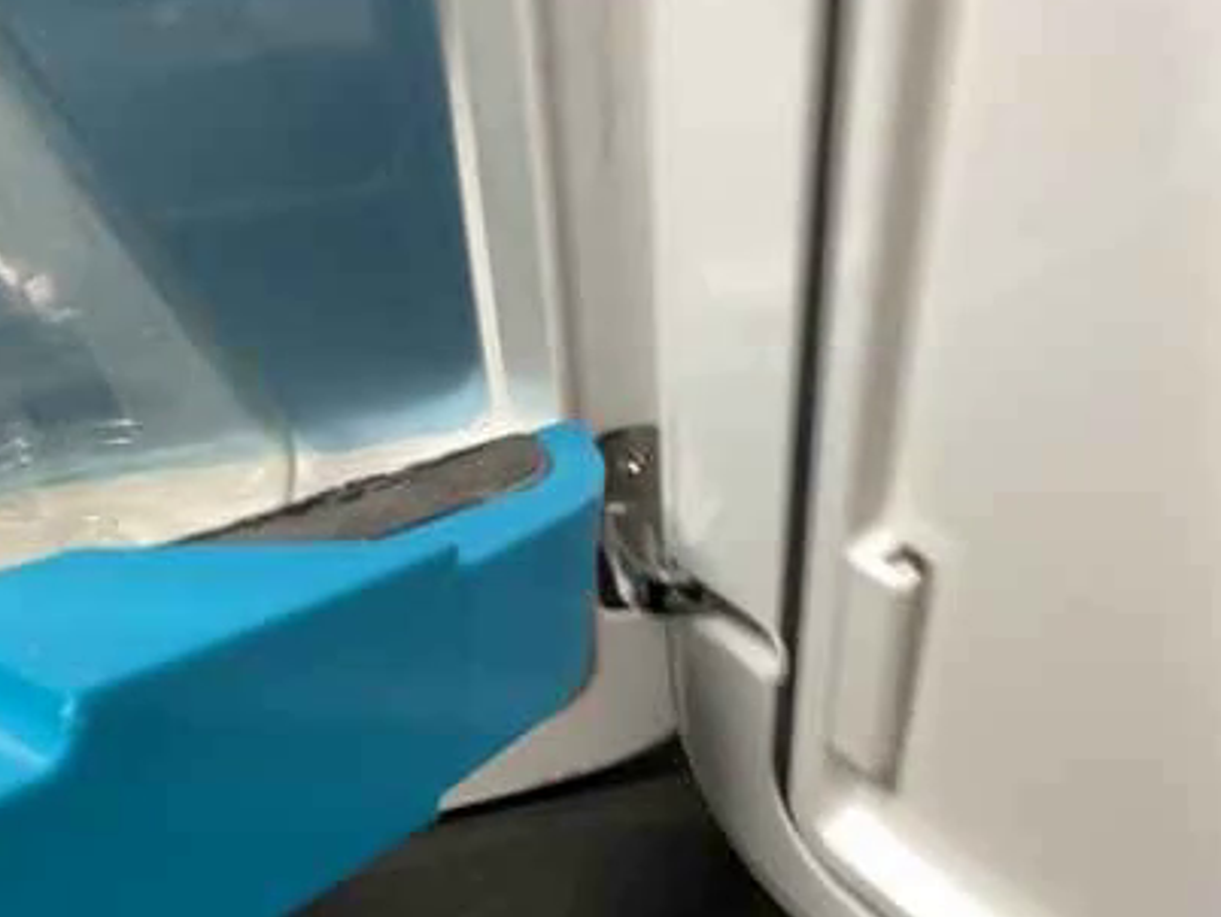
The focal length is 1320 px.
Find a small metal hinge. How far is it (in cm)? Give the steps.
Pixel: (642, 578)
Edges: (600, 437), (664, 614)
Apparent span = √((664 − 600)² + (614 − 437)²) = 188 px
Physical span ≈ 2.8 cm
Depth = focal length × physical span ÷ apparent span = 1320 × 2.8 ÷ 188 = 19.7 cm
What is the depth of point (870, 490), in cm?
15.4
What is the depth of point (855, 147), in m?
0.13
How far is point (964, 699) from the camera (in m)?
0.16
